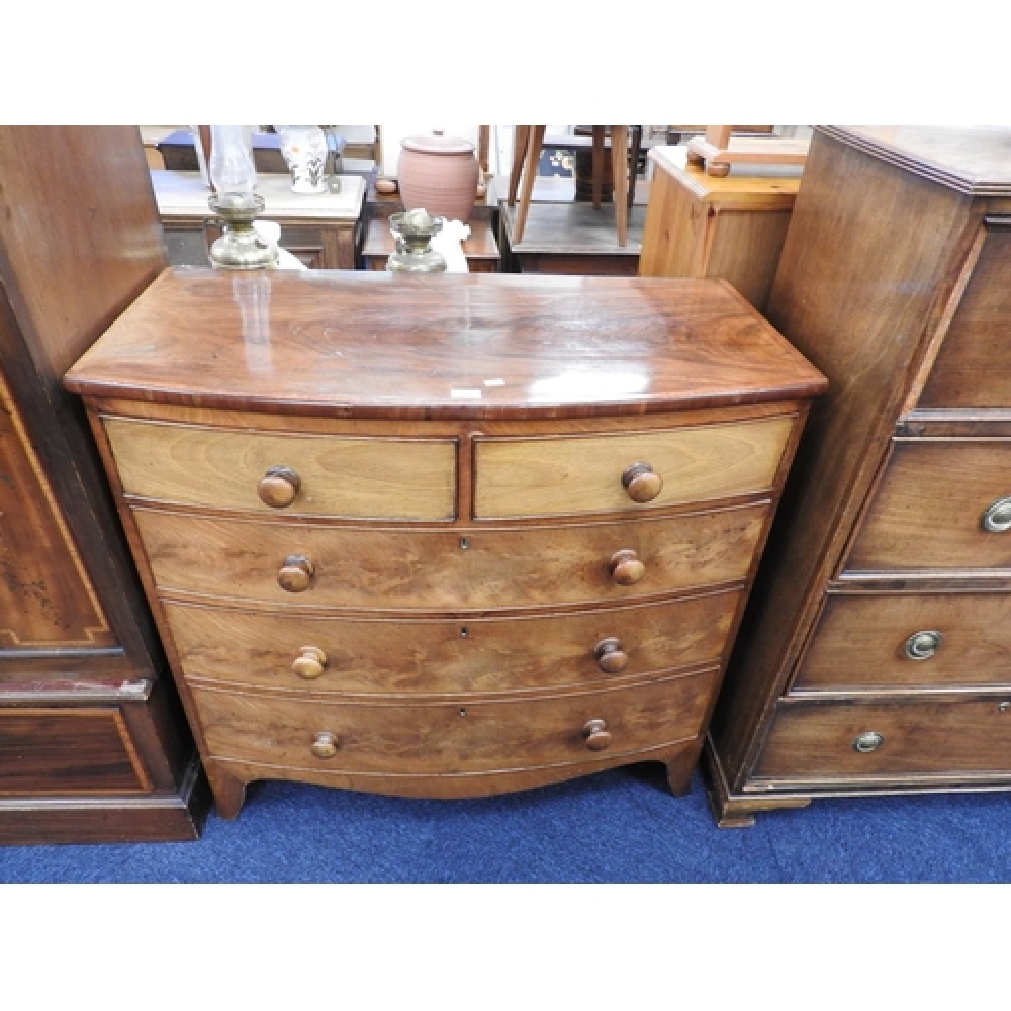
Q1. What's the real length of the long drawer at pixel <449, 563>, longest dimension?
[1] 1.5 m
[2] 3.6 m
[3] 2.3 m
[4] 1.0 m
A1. 4

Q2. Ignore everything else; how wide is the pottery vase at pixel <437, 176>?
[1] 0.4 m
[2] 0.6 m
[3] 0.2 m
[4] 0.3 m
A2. 4

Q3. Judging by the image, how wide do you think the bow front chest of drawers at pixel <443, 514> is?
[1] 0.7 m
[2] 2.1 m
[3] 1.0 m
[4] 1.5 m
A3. 3

